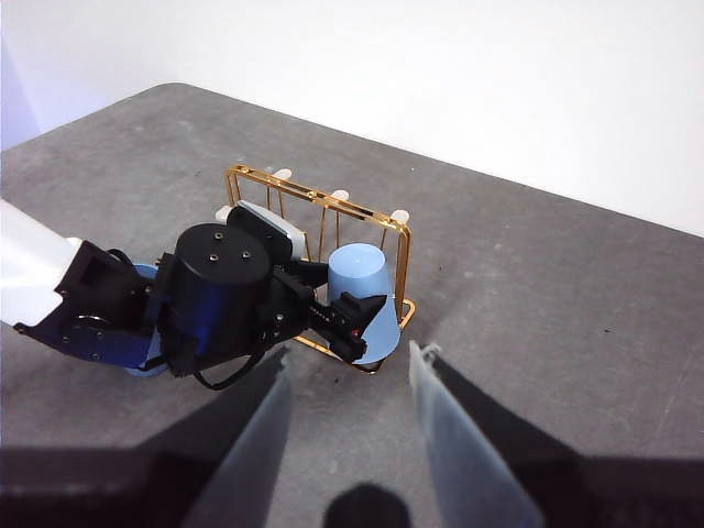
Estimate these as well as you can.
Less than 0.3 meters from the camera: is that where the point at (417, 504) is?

No.

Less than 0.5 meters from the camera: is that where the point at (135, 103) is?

No.

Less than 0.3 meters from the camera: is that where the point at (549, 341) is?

No.

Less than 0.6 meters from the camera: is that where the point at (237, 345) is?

Yes.

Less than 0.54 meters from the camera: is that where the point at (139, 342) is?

Yes.

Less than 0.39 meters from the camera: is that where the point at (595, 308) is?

No.

